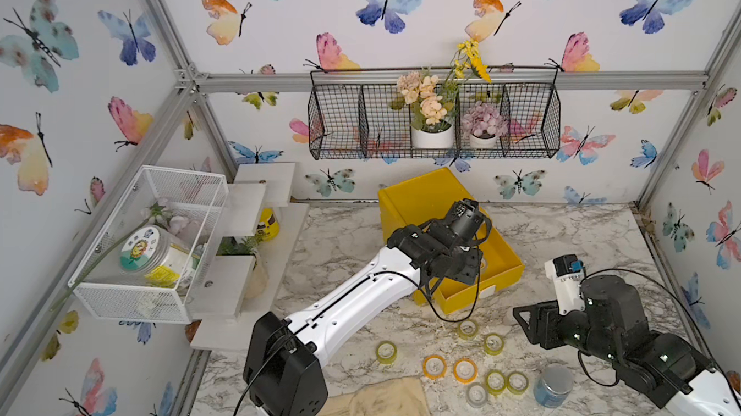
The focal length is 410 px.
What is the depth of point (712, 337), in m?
0.99
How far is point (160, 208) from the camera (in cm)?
76.8
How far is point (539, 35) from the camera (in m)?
0.91
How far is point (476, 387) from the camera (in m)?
0.88
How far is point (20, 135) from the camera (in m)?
0.60
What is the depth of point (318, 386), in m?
0.49
